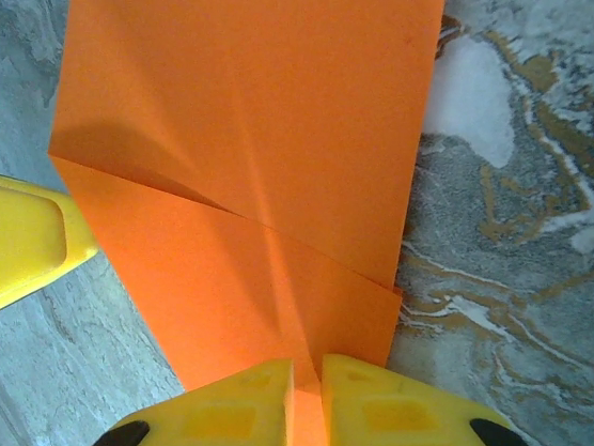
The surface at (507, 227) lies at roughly 6.8 cm from the camera.
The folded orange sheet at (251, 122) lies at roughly 9.1 cm from the camera.
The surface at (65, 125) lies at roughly 13.0 cm from the camera.
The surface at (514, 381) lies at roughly 7.2 cm from the camera.
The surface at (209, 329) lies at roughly 11.2 cm from the camera.
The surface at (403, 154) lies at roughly 7.4 cm from the camera.
